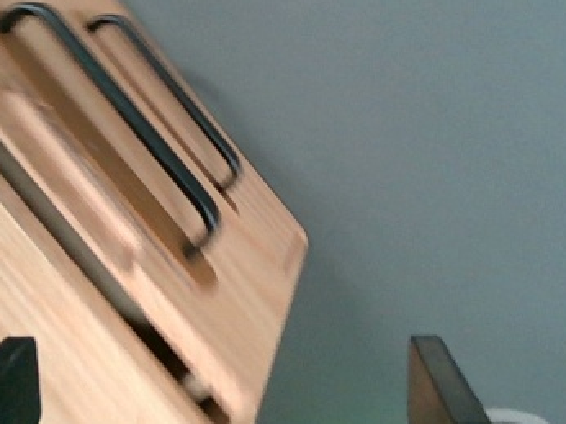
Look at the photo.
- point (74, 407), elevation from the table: 367 mm
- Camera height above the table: 596 mm
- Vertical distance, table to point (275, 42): 0 mm
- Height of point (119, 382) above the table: 367 mm
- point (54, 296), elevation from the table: 368 mm
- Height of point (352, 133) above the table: 0 mm
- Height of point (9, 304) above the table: 367 mm
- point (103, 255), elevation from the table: 358 mm
